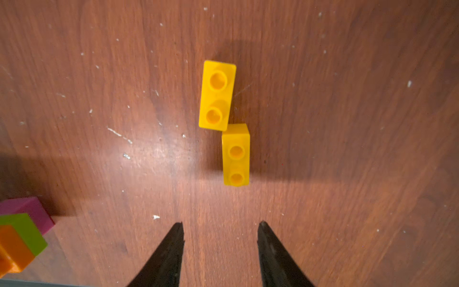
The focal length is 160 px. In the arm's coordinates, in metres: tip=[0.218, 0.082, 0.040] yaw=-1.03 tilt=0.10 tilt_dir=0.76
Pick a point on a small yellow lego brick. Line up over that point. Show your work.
Small yellow lego brick: pixel (219, 75)
Where the gripper would land: (223, 194)
Offset right in the image ≈ -0.002 m
Offset up in the image ≈ 0.082 m
Image right, in the arm's axes = (cos(yaw), sin(yaw)) = (cos(-1.03), sin(-1.03)) = (0.515, -0.857)
Image up, in the arm's axes = (-sin(yaw), cos(yaw)) = (0.857, 0.515)
Move = offset right × image right + offset up × image up = -0.002 × (0.515, -0.857) + 0.082 × (0.857, 0.515) = (0.069, 0.044) m
New position = tip + move = (0.218, 0.082) + (0.069, 0.044) = (0.287, 0.126) m
Distance to move = √(0.069² + 0.044²) = 0.082 m
Lined up before moving (within 0.02 m)? 0.082 ≥ 0.02, so no
